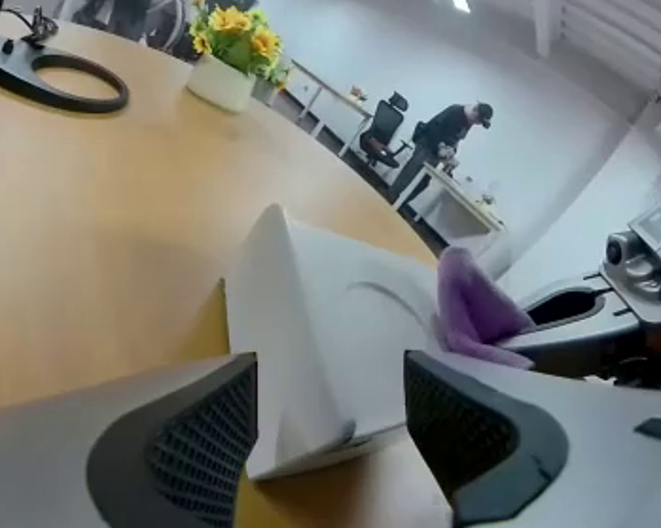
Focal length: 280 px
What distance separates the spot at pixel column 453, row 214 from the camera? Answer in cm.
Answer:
Maybe 337.1 centimeters.
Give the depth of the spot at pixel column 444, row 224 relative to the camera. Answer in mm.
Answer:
The spot at pixel column 444, row 224 sits about 3468 millimeters away.
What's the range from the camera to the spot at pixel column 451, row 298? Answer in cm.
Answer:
Around 19.9 centimeters.
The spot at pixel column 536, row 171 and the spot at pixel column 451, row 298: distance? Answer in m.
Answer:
About 3.443 meters apart.
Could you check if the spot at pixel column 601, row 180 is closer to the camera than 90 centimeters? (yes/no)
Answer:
no
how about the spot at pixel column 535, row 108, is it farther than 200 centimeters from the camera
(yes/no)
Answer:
yes
